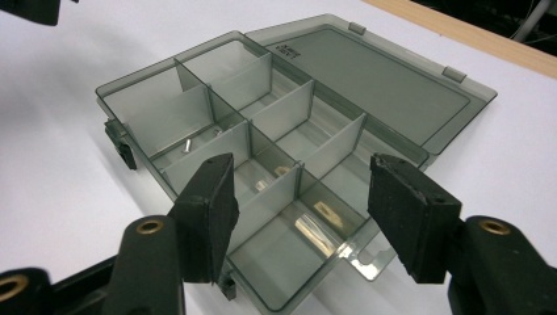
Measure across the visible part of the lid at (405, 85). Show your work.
Physical size ≈ 20.1 cm
Endpoints: (303, 19), (465, 124)
Apparent size = √((465 - 303)² + (124 - 19)²) = 193 px
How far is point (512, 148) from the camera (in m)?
0.229
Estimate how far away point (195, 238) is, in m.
0.073
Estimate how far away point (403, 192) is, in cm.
7.3
